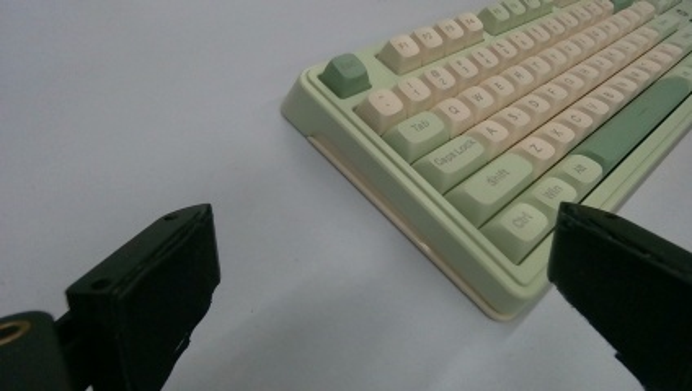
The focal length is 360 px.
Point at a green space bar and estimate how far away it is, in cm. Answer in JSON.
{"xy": [606, 147], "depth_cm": 16.5}
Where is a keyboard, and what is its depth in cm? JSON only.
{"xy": [510, 111], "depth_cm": 17.1}
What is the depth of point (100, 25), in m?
0.236
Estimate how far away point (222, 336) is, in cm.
12.3
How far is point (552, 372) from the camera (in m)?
0.126
